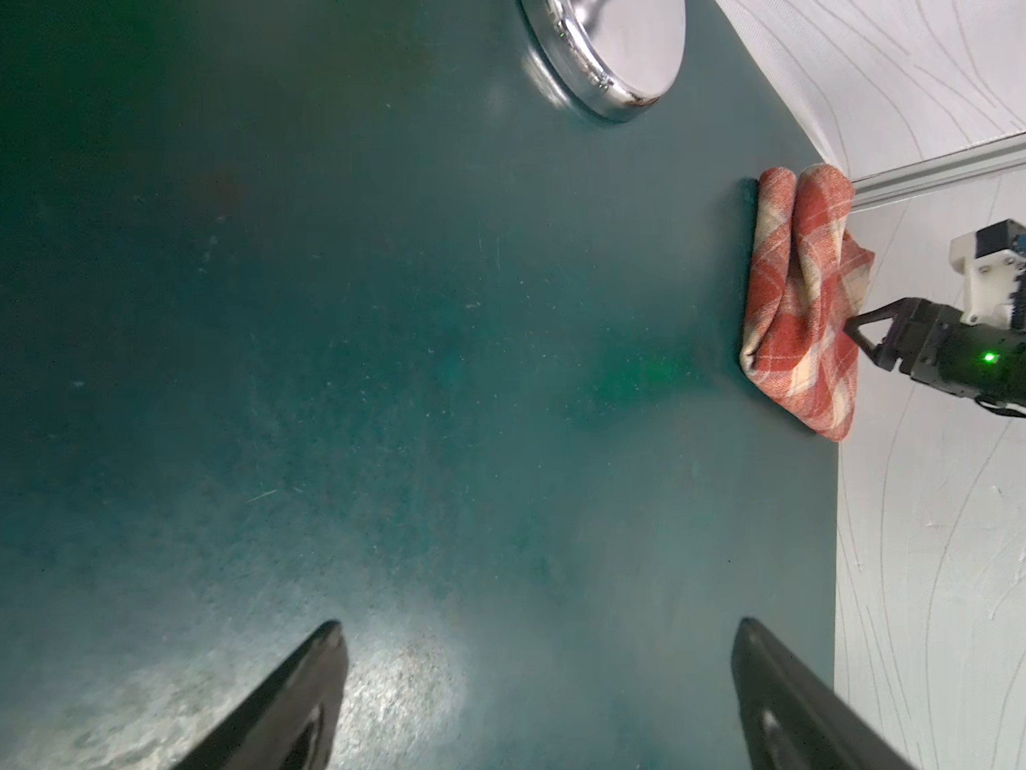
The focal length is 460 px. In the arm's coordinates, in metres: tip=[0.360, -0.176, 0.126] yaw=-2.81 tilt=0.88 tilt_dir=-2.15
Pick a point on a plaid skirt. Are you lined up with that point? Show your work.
Plaid skirt: pixel (803, 309)
Spot straight below the gripper: (340, 540)
Offset right in the picture ≈ 0.379 m
Offset up in the picture ≈ 0.129 m
Picture right, in the arm's axes = (cos(yaw), sin(yaw)) = (cos(-2.81), sin(-2.81)) = (-0.946, -0.326)
Picture up, in the arm's axes = (-sin(yaw), cos(yaw)) = (0.326, -0.946)
Move = offset right × picture right + offset up × picture up = 0.379 × (-0.946, -0.326) + 0.129 × (0.326, -0.946) = (-0.316, -0.246) m
New position = tip + move = (0.360, -0.176) + (-0.316, -0.246) = (0.044, -0.422) m
Distance to move = √((-0.316)² + (-0.246)²) = 0.400 m
Lined up (within 0.02 m)? 0.400 ≥ 0.02, so no
